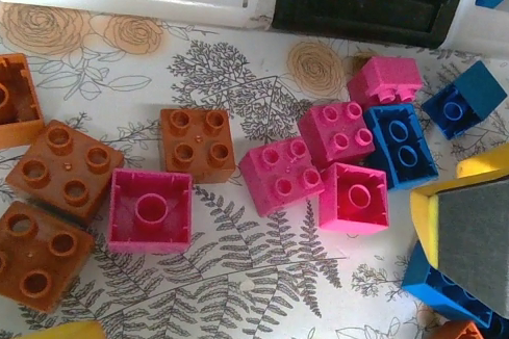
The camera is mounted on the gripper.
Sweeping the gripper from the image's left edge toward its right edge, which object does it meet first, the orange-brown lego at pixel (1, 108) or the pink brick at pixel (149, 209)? The orange-brown lego.
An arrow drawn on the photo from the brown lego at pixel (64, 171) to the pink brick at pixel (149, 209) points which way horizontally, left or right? Right.
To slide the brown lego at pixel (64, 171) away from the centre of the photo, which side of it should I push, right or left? Right.
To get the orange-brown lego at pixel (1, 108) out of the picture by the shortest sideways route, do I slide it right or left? Left.
